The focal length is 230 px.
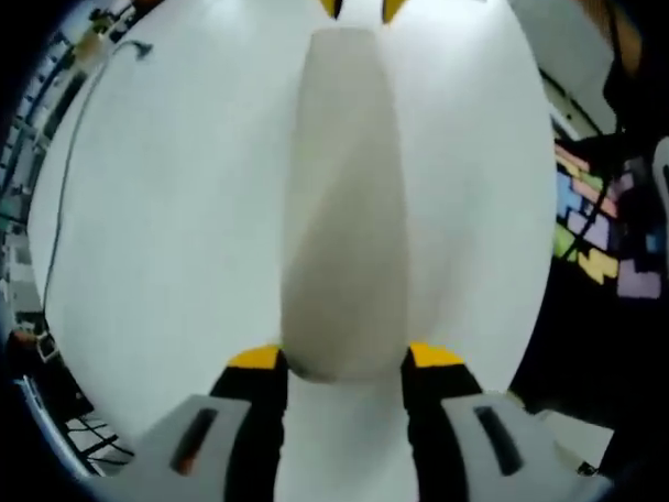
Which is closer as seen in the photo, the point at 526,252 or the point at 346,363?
the point at 346,363

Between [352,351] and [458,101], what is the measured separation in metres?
0.20

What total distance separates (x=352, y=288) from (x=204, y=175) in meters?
0.13

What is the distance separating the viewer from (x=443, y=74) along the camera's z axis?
14.2 centimetres

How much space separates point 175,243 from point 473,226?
200mm

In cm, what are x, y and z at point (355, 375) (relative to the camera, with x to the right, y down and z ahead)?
(0.9, 6.0, 9.8)

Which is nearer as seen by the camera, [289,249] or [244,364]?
[244,364]

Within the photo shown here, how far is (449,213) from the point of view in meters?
0.13

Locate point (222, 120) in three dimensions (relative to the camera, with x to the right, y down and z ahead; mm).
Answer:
(-88, -99, 142)

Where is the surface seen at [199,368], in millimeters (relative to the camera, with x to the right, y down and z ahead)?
(-94, 80, 124)

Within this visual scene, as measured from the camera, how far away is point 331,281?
0.360 feet

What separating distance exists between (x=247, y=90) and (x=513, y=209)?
226 mm

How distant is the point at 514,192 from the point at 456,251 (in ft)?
0.24

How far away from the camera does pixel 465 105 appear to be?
13.7cm

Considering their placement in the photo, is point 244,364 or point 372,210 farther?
point 372,210

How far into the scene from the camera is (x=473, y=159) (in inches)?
5.21

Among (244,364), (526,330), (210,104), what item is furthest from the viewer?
(210,104)

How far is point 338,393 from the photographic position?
0.393ft

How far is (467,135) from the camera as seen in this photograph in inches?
5.29

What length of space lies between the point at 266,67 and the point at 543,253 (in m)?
0.28

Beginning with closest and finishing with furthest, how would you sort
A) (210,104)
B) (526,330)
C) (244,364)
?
(244,364), (526,330), (210,104)

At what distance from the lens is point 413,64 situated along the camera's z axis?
0.14m

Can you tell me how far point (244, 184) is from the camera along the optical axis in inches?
5.32
